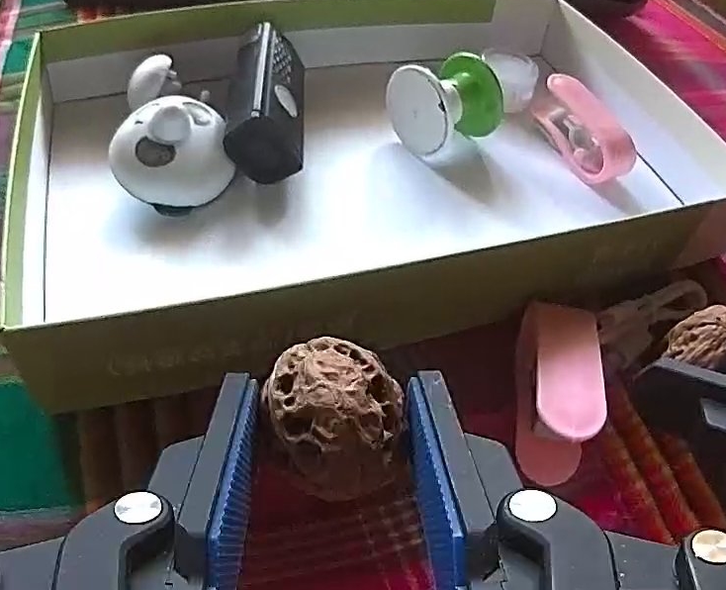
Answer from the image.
> From where this photo was taken, how far away is point <373, 227> in centimetres? Round it.
About 19 centimetres
> What is the true 3D distance from point <143, 294> to the wrinkled walnut near <334, 413> in centimetres? Round it.
About 8 centimetres
> What's the camera's distance to the wrinkled walnut near <334, 413> in centimetres? Round it.
About 11 centimetres
> Find the real distance, not the image one, between point <231, 285> and point <223, 579>. [centimetres] Round it.
About 11 centimetres
> Please compare point <677, 52> and point <143, 294> and say which is nearer to the camera.
Point <143, 294>
